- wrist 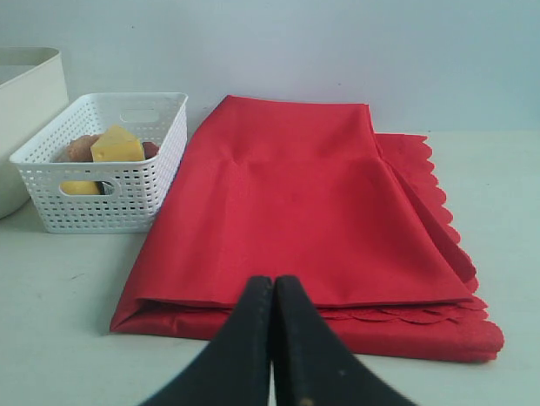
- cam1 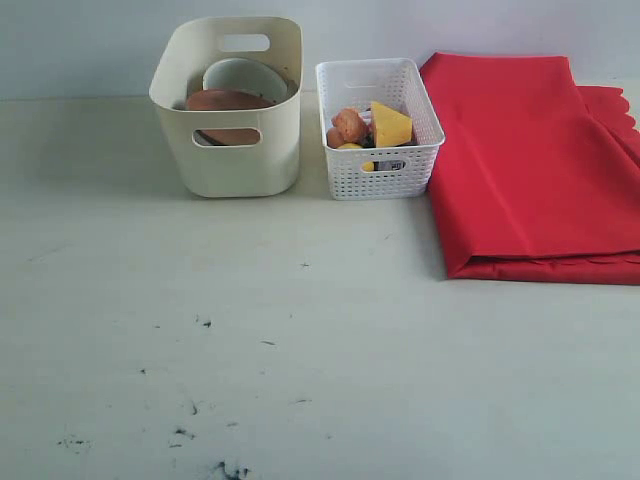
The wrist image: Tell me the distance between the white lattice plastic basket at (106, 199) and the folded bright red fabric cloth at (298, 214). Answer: 20.2 centimeters
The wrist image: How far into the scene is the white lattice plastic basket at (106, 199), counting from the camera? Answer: 44.0 centimeters
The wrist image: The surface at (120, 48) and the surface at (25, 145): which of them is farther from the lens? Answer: the surface at (120, 48)
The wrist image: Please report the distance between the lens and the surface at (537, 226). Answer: 47.0 centimeters
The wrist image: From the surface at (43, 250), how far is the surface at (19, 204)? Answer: 9.7 centimeters
